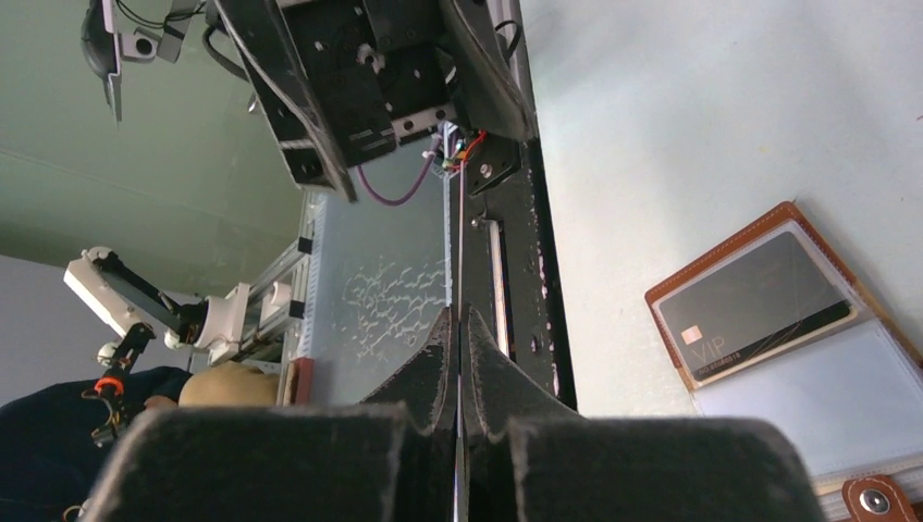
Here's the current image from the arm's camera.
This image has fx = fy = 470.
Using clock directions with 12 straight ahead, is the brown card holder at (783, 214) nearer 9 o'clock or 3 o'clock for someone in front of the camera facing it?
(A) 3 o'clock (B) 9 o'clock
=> B
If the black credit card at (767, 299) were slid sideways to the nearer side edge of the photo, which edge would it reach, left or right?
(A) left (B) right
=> B
